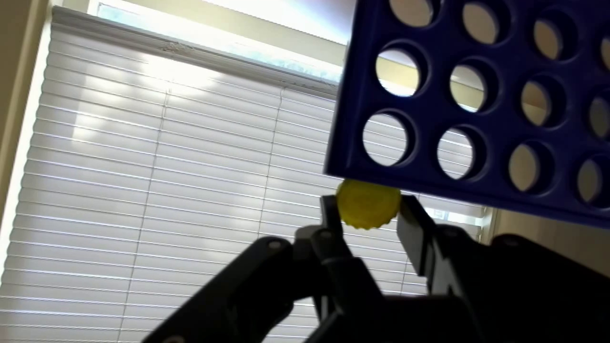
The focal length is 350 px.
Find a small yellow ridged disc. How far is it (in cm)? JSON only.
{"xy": [367, 200], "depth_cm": 15.9}
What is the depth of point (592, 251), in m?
0.835
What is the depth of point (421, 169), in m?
0.159
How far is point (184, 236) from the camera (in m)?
0.603
